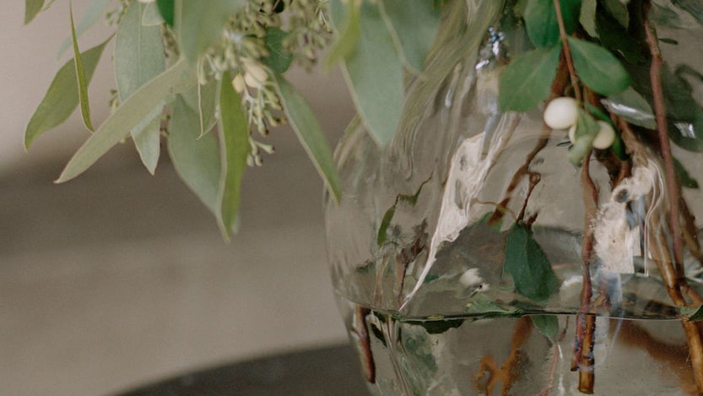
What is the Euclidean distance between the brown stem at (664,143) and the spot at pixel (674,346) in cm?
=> Approximately 7.2 cm.
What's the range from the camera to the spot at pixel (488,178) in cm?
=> Approximately 56.0 cm.
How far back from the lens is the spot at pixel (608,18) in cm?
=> Approximately 55.5 cm.
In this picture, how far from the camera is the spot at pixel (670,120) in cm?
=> Approximately 55.6 cm.
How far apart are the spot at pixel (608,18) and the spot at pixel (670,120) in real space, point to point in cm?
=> Approximately 4.1 cm.
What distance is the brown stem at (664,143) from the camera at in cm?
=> Approximately 55.2 cm.
